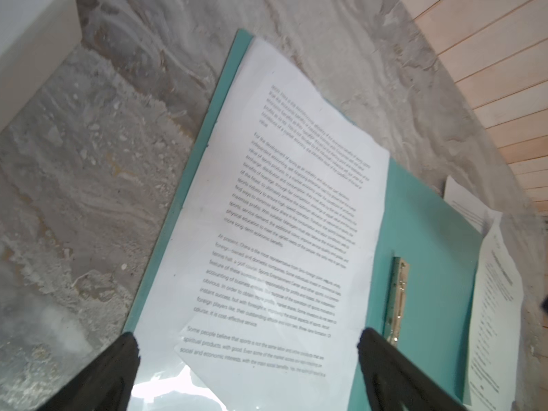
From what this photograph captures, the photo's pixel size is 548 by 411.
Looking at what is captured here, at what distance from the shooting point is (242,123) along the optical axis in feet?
0.616

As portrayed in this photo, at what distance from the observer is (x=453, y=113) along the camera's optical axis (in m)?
0.415

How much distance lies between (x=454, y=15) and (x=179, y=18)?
1.384 feet

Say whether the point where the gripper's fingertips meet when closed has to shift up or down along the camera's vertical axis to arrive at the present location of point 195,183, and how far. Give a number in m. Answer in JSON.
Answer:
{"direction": "up", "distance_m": 0.067}

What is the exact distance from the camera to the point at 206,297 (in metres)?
0.161

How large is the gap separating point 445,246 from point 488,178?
0.219 metres

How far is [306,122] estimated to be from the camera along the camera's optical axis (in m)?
0.228

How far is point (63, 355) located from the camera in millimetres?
114

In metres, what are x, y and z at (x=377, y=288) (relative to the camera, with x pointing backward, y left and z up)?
(-0.272, -0.114, -0.088)

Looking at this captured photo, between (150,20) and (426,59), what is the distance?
391 mm

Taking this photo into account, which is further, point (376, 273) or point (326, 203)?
point (376, 273)

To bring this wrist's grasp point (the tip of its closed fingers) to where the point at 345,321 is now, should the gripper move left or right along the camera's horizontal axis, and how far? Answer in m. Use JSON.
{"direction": "right", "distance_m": 0.082}

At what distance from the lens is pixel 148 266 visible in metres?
0.141

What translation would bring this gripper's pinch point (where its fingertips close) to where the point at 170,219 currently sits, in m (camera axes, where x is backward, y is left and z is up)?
(-0.059, 0.060, 0.044)

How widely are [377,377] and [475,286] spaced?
17.50 inches

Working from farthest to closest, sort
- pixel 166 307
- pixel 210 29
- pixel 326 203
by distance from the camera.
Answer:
1. pixel 326 203
2. pixel 210 29
3. pixel 166 307

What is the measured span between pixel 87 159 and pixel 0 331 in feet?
0.308

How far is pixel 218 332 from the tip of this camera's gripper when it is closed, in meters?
0.085

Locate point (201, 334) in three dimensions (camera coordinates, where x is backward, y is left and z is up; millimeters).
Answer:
(-157, 52, -86)

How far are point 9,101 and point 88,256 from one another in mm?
83

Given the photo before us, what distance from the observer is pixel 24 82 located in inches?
4.09

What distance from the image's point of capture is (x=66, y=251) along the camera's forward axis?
11.8 centimetres

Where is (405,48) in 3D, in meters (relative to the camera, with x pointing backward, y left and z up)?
(-0.344, -0.177, 0.202)

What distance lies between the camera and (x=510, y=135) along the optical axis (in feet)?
1.771

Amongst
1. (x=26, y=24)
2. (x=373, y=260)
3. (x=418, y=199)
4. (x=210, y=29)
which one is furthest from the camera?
(x=418, y=199)

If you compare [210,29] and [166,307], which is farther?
[210,29]

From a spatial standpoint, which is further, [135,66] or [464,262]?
[464,262]
